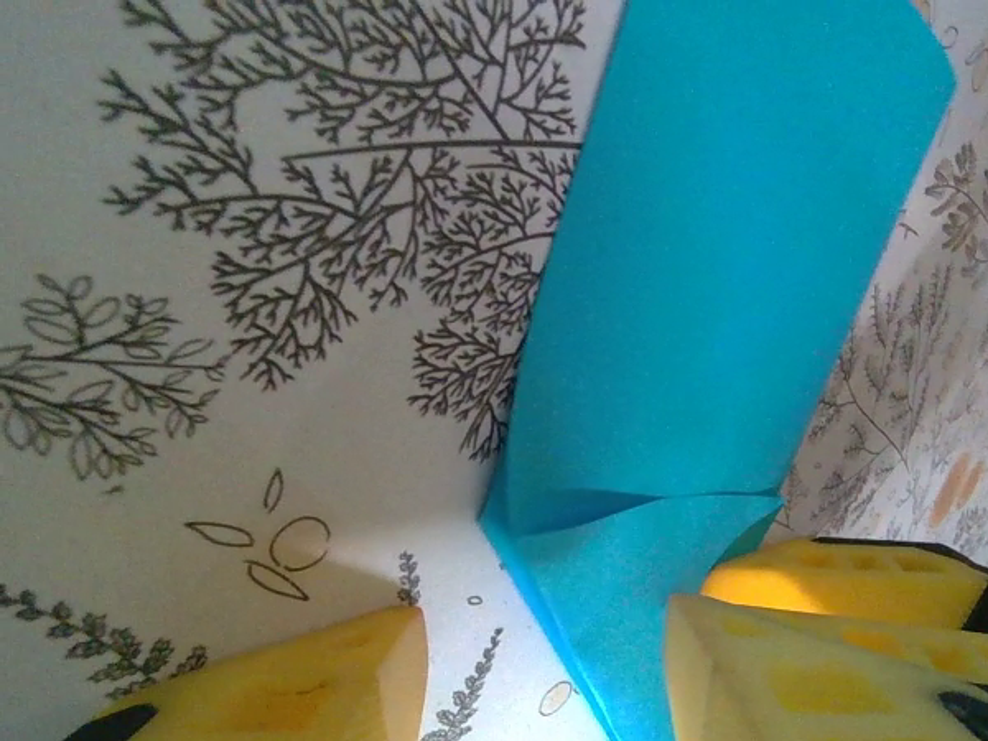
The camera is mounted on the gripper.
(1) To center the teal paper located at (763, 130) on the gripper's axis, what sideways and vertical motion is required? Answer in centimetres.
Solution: right by 3.6 centimetres and up by 6.5 centimetres
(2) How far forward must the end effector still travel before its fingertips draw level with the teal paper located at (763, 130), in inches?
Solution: approximately 1.7 inches
